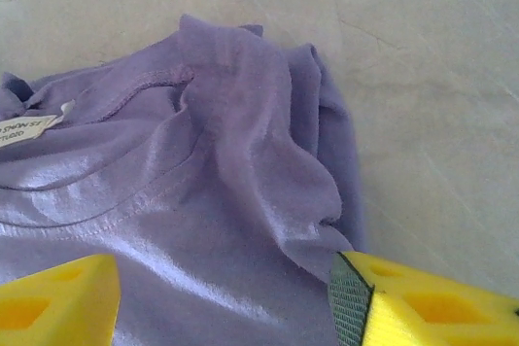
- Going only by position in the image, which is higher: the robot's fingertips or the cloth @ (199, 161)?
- the cloth @ (199, 161)
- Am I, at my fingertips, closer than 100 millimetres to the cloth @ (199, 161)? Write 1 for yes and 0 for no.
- 1
